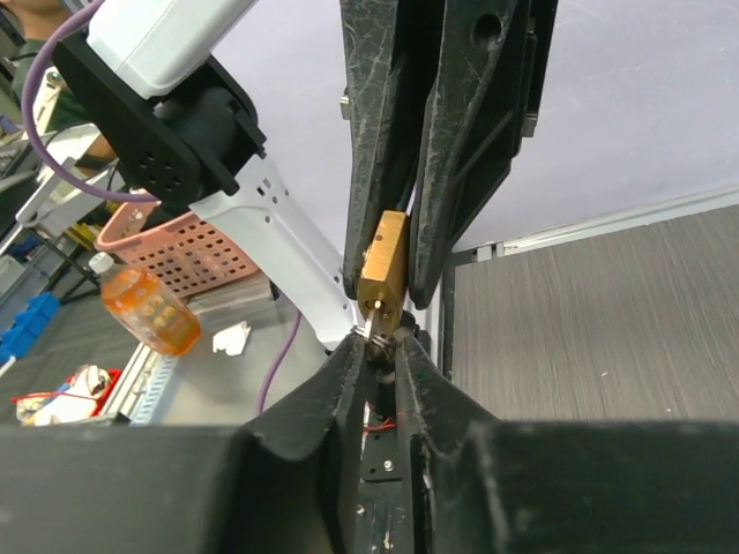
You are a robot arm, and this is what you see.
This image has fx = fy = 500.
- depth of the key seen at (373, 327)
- 0.142 m
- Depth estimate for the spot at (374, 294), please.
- 0.140 m
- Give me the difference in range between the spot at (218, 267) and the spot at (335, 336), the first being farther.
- 0.434 m
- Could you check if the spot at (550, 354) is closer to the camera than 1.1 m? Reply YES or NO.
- YES
